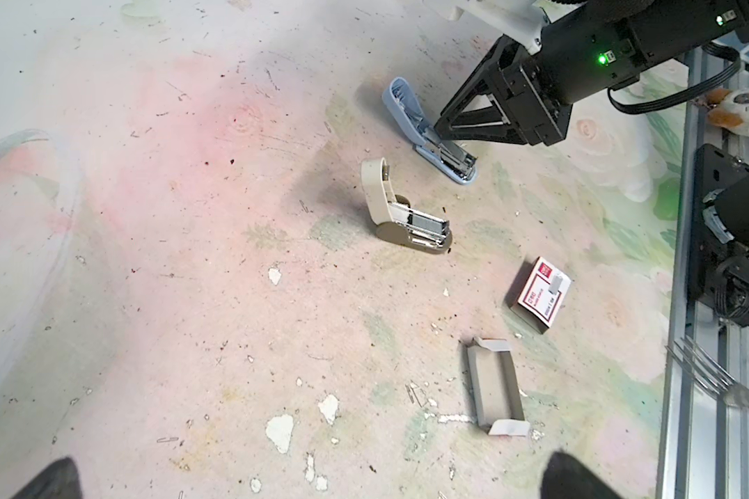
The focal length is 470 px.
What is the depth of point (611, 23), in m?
0.288
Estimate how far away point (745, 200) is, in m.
0.425
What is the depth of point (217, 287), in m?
0.337
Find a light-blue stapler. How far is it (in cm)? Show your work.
Position in the image: (410, 103)
Endpoints: (386, 88), (471, 182)
Size in pixels = √((471 - 386)² + (182 - 88)²) = 127 px
True size ≈ 11.3 cm
Depth = focal length · true size / size in pixels = 470 · 11.3 / 127 = 41.8 cm
